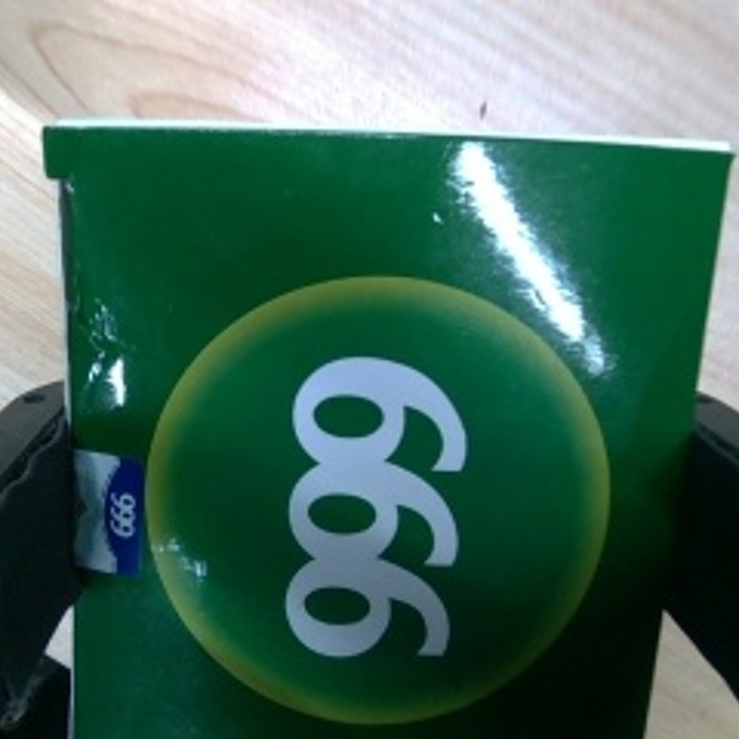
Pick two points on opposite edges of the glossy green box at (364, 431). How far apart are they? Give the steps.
Real size ≈ 7.2 cm
Edges: (75, 431), (688, 431)
Size in the image = 688 - 75 = 613 px
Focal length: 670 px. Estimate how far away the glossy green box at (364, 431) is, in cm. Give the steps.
Depth = focal length * real size / size in the image = 670 * 7.2 / 613 = 7.9 cm
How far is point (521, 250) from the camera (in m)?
0.073
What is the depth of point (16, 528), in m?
0.069
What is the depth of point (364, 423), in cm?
7.7
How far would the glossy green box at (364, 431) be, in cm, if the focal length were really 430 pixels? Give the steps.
Depth = focal length * real size / size in the image = 430 * 7.2 / 613 = 5.1 cm
